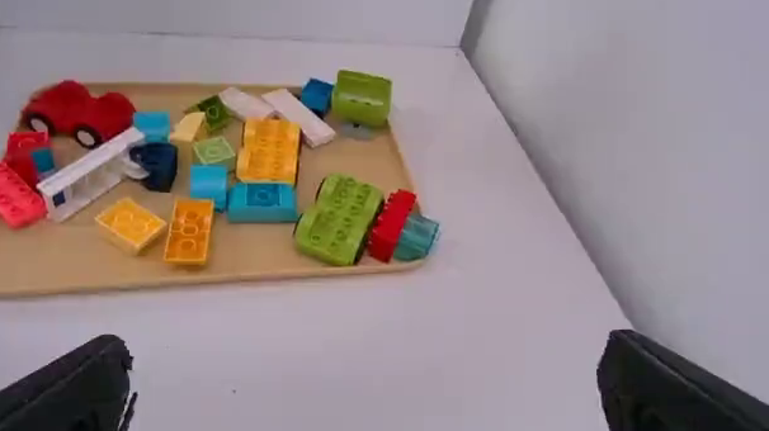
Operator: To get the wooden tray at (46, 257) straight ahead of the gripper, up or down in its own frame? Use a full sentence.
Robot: For pointing at the wooden tray at (46, 257), the required vertical shift in gripper coordinates is down.
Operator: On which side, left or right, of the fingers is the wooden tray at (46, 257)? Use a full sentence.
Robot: To line up with the wooden tray at (46, 257), the gripper must shift left.
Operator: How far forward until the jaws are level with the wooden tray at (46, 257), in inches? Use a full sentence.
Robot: The approach-axis offset between the TCP and the wooden tray at (46, 257) is 10.0 inches.
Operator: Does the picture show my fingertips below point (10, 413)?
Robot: No.
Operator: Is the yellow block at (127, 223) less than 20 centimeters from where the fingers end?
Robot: no
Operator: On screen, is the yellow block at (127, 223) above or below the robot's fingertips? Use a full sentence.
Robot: In the picture, the yellow block at (127, 223) is above the robot's fingertips.
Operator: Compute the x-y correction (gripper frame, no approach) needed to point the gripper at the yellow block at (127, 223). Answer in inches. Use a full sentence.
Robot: The in-plane displacement from the gripper axis to the yellow block at (127, 223) amounts to 7.6 inches to the left and 5.3 inches down.
